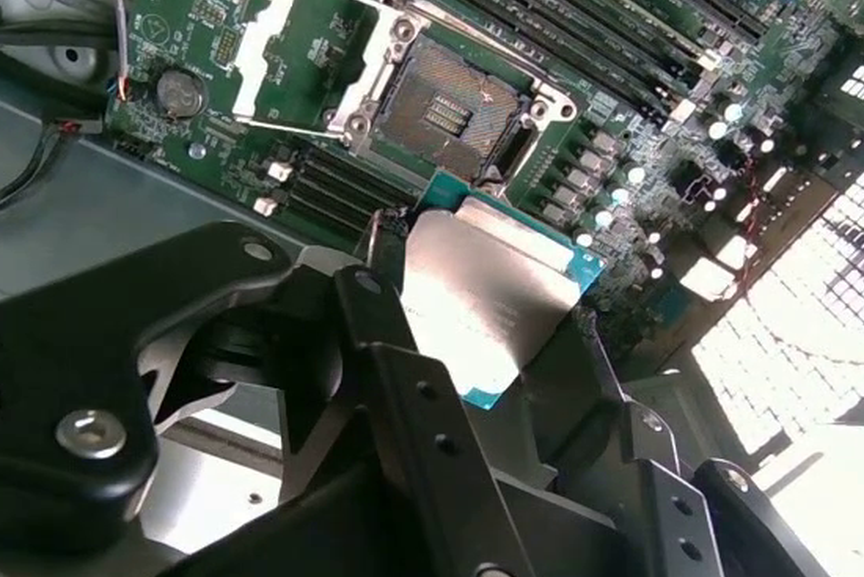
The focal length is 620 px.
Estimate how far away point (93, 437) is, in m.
0.063
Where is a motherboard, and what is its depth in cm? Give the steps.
Pixel: (604, 93)
Endpoints: (110, 130), (781, 130)
Size in the image = 781 - 110 = 671 px
Real size: about 32.0 cm
Depth = focal length * real size / size in the image = 620 * 32.0 / 671 = 29.6 cm
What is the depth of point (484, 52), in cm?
27.5
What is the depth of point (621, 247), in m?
0.330
